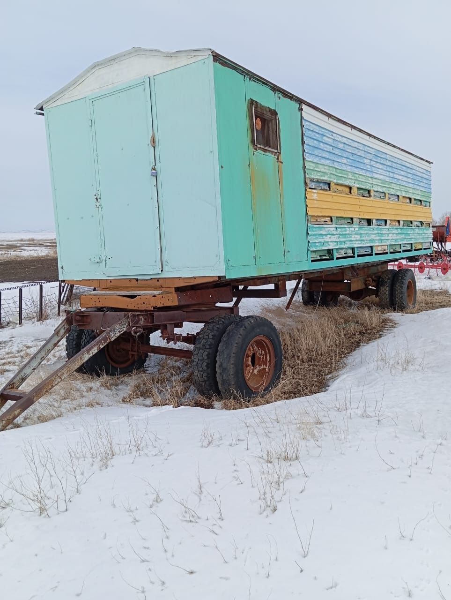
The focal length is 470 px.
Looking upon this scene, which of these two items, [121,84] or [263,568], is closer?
[263,568]

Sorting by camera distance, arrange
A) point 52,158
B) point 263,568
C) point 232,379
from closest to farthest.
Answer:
point 263,568 → point 232,379 → point 52,158

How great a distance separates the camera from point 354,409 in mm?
3865

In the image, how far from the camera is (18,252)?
42.6 meters

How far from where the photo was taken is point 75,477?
9.58 feet

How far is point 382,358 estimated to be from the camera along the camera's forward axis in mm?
5438

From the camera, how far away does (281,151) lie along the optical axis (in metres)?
5.62

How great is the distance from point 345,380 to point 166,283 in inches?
86.1

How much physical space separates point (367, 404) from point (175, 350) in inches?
94.4

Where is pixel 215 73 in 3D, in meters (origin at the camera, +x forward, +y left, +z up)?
(4.52, 0.10, 2.17)

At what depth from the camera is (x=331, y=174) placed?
6.88 metres

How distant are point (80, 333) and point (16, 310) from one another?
270 inches

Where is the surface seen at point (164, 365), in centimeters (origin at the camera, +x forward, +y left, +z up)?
(672, 87, -94)

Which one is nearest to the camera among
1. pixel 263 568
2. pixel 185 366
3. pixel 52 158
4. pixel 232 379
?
pixel 263 568

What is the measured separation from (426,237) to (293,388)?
7.96 meters

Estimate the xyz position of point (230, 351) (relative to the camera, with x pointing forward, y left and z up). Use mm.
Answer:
(4785, -52, -520)

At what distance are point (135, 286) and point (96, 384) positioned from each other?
4.76 ft

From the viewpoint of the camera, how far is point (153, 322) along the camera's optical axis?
494 centimetres

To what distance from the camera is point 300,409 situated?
12.9 feet

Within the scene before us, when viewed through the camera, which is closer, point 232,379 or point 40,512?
point 40,512

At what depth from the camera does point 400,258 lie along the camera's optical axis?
33.1 ft

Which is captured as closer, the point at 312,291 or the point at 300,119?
the point at 300,119

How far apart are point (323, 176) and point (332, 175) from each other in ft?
1.27
